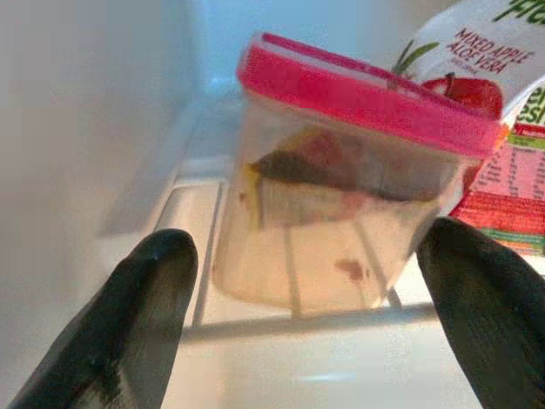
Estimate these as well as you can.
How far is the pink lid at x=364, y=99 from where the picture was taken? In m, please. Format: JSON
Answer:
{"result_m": 0.077}
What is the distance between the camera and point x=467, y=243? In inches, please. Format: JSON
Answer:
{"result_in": 3.1}
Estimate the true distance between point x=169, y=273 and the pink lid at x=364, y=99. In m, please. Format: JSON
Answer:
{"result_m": 0.058}
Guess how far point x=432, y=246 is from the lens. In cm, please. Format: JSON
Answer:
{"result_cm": 9.2}
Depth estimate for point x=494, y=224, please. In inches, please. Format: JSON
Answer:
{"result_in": 3.6}
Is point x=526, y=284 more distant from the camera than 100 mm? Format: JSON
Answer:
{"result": false}
